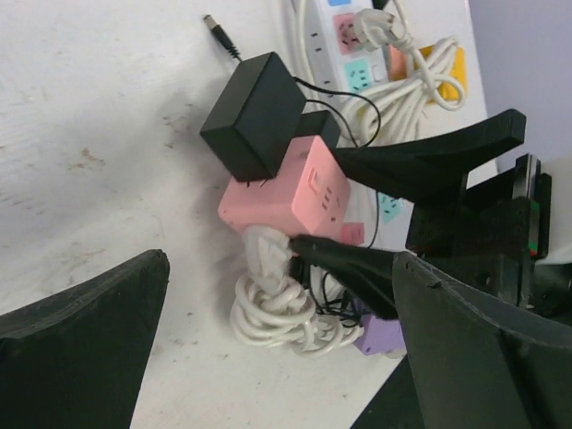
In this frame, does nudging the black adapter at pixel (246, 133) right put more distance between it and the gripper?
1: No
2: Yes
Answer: 1
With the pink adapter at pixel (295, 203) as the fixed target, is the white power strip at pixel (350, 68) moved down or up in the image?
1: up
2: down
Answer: 2
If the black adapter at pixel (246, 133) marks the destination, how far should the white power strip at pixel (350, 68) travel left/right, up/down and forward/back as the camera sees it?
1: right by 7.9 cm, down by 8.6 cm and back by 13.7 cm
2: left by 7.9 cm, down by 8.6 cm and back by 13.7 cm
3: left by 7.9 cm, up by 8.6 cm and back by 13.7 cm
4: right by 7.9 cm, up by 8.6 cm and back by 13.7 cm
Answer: 2
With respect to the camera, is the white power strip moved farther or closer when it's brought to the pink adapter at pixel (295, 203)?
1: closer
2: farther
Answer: 1
